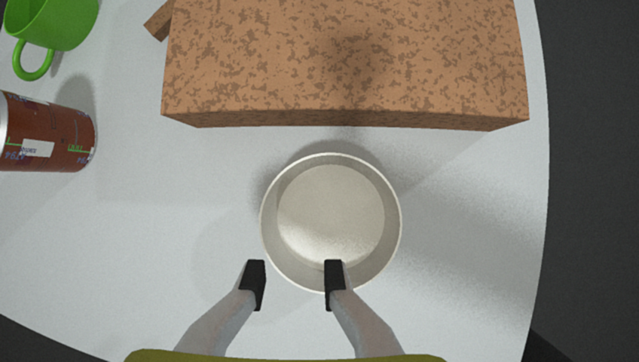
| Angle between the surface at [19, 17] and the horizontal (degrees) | 88° |
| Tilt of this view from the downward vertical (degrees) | 3° |
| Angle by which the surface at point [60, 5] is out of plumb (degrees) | 1° |
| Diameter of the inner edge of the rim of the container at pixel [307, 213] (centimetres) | 9.7 centimeters |
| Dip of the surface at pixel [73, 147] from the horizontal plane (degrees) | 90° |
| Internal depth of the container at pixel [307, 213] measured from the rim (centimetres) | 3.9 centimeters |
